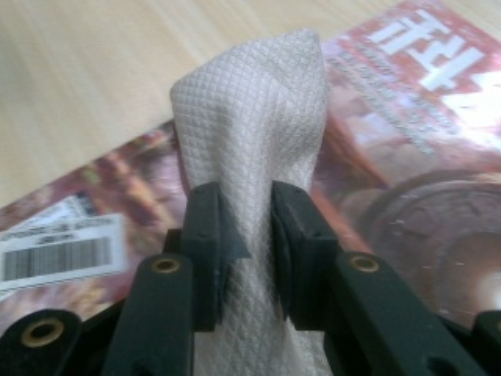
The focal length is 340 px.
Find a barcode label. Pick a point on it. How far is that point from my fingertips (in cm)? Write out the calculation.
Where the fingertips would meet: at (239, 207), depth ≈ 11.2 cm
Barcode label: at (64, 251), depth ≈ 10.7 cm
Ahead = object depth − fingertip depth = 10.7 − 11.2 = -0.5 cm
Right of the fingertips ≈ -5.5 cm
Down from the fingertips ≈ 1.4 cm
Total distance = √(ahead² + right² + down²) = √((-0.5)² + (-5.5)² + 1.4²) = 5.7 cm
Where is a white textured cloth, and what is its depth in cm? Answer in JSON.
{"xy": [248, 102], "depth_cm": 8.8}
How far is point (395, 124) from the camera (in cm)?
13.8
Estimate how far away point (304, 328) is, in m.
0.07
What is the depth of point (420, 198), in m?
0.12
